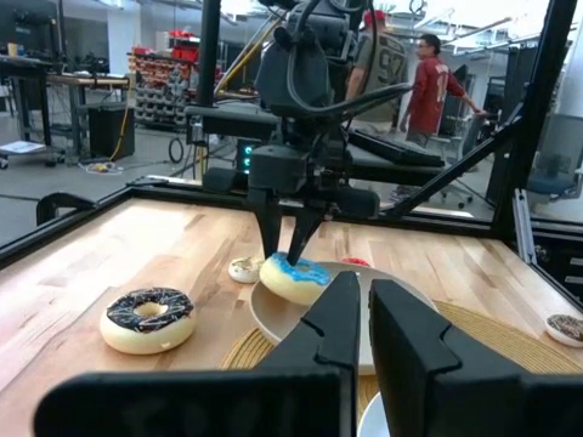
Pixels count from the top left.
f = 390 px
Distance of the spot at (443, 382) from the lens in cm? 5.4 cm
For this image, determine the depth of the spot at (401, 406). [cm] 7.1 cm
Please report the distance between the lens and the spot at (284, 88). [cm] 31.7 cm
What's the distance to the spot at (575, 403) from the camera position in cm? 3.3 cm
